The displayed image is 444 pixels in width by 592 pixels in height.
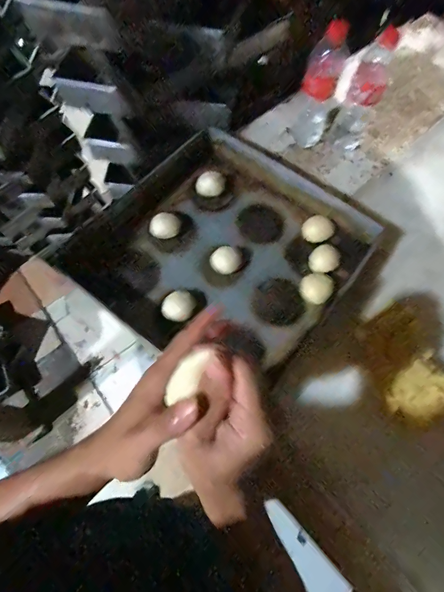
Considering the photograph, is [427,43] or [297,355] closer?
[297,355]

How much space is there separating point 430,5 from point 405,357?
1.151 m

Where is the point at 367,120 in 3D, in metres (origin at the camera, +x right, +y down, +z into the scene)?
(0.311, -0.376, 0.726)

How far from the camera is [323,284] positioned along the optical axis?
23.69 inches

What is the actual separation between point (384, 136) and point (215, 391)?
796mm

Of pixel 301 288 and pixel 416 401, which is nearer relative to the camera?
pixel 416 401

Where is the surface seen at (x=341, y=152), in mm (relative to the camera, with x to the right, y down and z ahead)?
(269, -323, 762)

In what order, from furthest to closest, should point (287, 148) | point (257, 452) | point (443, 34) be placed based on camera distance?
point (443, 34), point (287, 148), point (257, 452)

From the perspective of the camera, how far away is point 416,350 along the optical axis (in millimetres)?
526

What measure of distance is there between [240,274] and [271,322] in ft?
0.337

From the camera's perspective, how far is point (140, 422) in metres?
0.259

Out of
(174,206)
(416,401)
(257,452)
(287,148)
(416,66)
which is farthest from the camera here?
(416,66)

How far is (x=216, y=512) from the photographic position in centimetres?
26.3

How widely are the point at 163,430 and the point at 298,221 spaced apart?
52.5cm

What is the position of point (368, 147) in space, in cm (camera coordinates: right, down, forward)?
(33.4, -33.9, 77.3)

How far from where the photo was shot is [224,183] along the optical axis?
0.686 meters

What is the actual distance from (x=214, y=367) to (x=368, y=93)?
64.0 cm

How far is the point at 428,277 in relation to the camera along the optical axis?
70.6cm

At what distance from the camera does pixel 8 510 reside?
297 mm

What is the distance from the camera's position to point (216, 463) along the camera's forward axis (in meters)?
0.240

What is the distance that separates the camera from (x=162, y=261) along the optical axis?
63.0 centimetres

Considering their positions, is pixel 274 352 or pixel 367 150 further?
pixel 367 150

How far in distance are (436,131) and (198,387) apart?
2.880 ft
